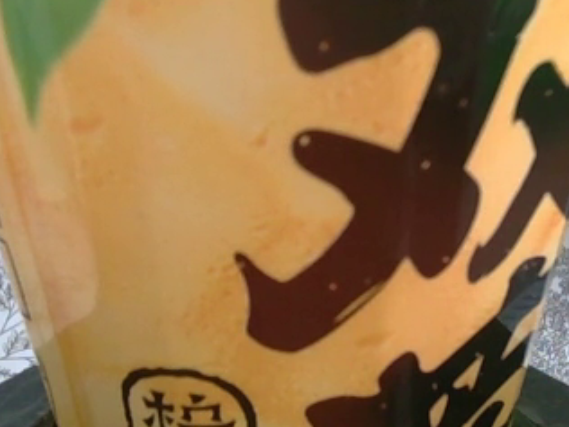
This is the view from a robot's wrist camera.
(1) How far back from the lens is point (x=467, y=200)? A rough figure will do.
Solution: about 62 mm
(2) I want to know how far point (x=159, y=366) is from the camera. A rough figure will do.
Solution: about 70 mm
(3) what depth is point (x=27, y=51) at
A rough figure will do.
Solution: about 55 mm
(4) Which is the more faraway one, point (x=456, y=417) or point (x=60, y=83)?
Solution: point (x=456, y=417)
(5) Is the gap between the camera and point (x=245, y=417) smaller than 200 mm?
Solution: yes
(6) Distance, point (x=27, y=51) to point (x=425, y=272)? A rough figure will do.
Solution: about 39 mm
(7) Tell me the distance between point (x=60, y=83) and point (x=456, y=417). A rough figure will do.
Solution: about 54 mm
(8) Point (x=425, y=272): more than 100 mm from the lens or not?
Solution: no
